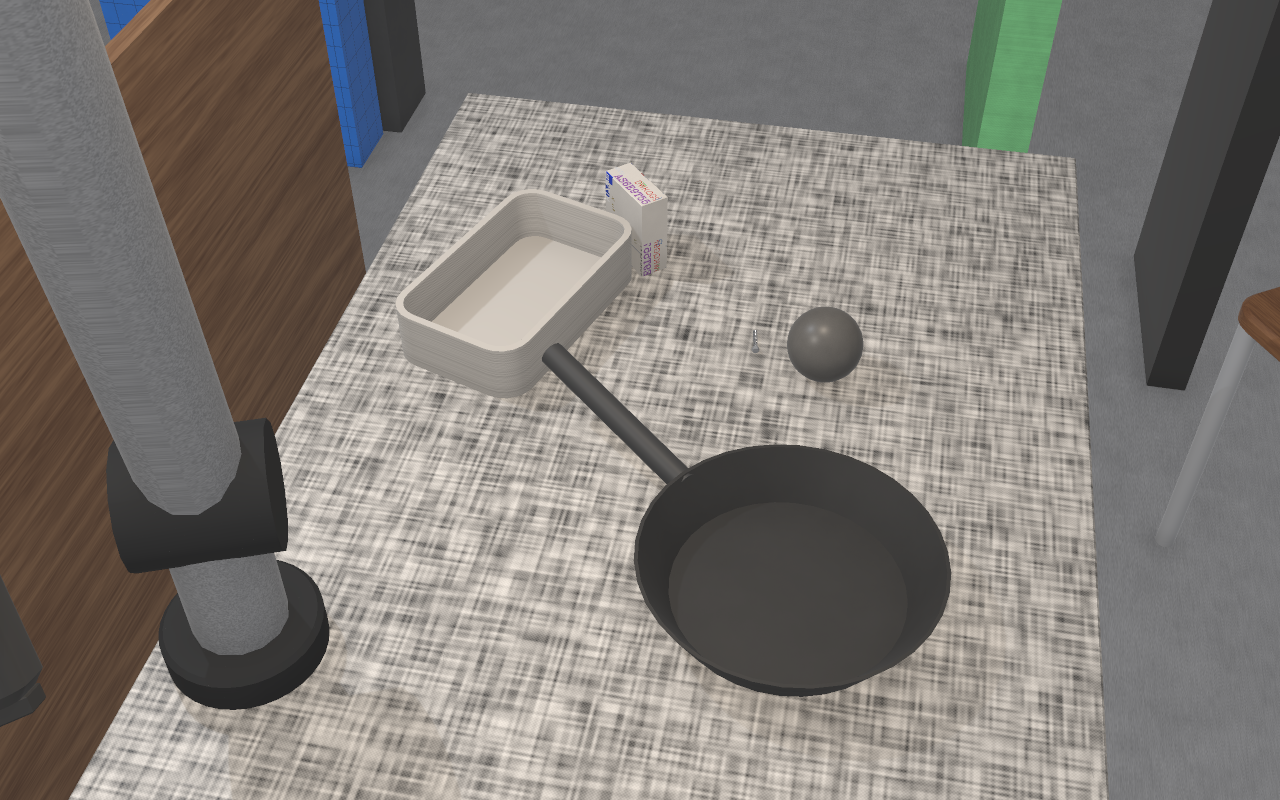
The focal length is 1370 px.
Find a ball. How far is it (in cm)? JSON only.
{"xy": [825, 344], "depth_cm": 119.9}
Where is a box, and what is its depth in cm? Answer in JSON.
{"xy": [640, 215], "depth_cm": 131.0}
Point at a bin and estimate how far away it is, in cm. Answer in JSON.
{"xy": [515, 291], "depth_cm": 133.8}
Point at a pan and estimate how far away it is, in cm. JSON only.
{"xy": [779, 557], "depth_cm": 109.0}
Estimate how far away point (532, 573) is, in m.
1.083
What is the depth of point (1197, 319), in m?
2.233
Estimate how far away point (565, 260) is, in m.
1.375
